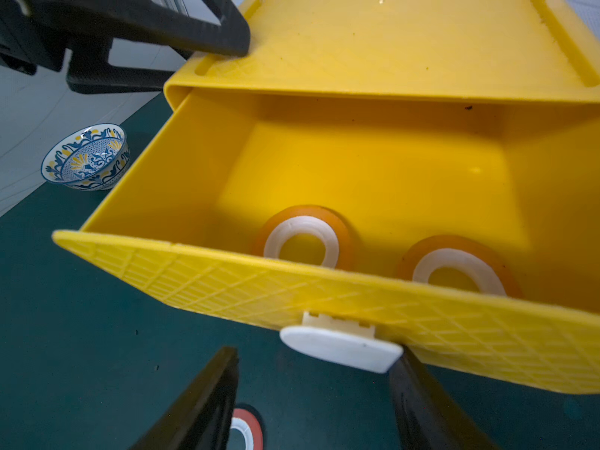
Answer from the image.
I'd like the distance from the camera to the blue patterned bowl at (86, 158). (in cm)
42.2 cm
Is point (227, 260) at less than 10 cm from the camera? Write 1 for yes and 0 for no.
1
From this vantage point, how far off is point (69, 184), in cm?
36.2 cm
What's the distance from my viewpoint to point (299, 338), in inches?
3.4 in
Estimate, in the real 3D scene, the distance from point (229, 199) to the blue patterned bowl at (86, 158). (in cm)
40.6 cm
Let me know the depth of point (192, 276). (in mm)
90 mm
